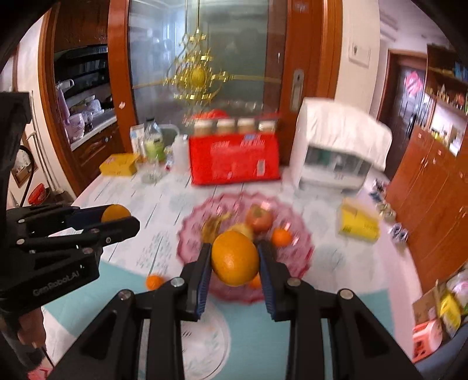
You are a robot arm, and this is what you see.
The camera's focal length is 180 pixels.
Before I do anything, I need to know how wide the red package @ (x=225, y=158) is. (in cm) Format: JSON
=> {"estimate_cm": 14.8}
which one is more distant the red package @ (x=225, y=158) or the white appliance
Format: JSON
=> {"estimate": "red package"}
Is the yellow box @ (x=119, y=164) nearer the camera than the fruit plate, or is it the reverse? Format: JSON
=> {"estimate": "fruit plate"}
